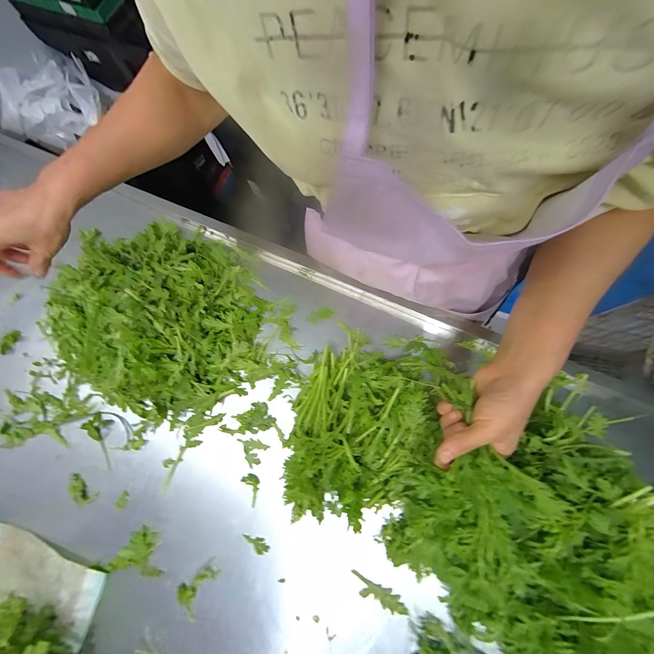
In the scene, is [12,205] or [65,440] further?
[65,440]

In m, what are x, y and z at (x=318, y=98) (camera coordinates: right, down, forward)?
(-0.006, -0.146, 0.178)

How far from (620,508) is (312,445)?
310mm

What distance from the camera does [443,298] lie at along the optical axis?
14.59 inches

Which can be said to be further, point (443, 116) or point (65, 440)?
point (65, 440)

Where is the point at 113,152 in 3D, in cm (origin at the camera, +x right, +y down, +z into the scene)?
(-23.9, -19.6, 31.3)

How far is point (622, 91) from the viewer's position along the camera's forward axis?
0.138 metres

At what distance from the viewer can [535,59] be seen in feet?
0.435

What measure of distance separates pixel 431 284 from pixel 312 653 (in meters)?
0.464

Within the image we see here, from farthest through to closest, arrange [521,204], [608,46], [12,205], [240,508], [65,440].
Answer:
[65,440] > [240,508] > [12,205] > [521,204] > [608,46]

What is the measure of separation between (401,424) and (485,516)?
4.91 inches

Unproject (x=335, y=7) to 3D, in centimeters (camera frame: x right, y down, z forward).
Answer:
(0.4, -15.8, 13.9)

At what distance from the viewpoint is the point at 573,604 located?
0.835ft

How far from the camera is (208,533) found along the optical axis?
1.252 feet

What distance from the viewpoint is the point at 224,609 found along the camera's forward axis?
35.1 cm

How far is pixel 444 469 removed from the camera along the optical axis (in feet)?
0.901

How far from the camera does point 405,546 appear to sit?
32.6cm

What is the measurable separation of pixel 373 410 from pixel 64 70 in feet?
4.476

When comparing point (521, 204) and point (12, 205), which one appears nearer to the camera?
point (521, 204)

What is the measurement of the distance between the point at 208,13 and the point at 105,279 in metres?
0.371

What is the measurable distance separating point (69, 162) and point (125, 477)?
41.1 cm

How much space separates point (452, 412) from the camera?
0.298 metres

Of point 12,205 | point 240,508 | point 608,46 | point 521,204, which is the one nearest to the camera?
point 608,46
